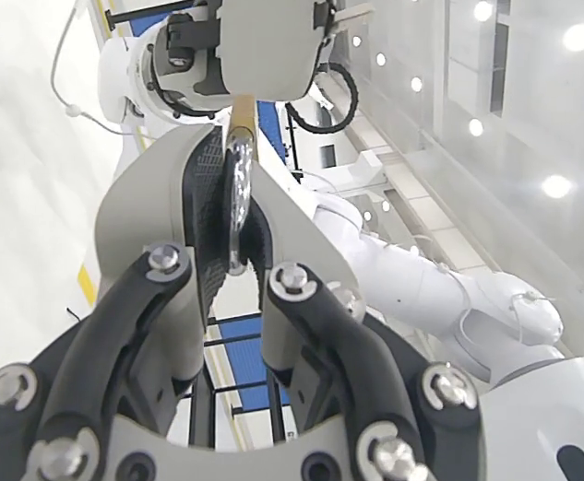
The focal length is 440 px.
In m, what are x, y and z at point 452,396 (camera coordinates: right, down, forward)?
(0.027, 0.026, 0.083)

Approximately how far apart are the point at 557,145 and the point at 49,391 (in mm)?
5043

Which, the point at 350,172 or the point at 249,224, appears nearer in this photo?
the point at 249,224

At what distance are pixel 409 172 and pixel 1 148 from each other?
6.42m

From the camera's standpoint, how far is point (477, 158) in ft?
17.65

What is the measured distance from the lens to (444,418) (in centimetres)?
8.0

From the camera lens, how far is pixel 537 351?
0.56m

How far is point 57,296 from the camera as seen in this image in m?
0.39

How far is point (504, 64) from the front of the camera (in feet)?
14.96

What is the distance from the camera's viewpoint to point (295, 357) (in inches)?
3.64

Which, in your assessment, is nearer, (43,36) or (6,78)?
(6,78)

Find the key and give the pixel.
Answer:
(351,16)

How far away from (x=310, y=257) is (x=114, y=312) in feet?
0.14

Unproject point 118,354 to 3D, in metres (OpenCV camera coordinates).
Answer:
(-0.029, 0.019, 0.074)

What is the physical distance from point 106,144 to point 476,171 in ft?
18.07

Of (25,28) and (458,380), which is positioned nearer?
(458,380)

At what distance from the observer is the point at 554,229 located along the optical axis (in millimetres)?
4777

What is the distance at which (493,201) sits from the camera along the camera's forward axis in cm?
528.5
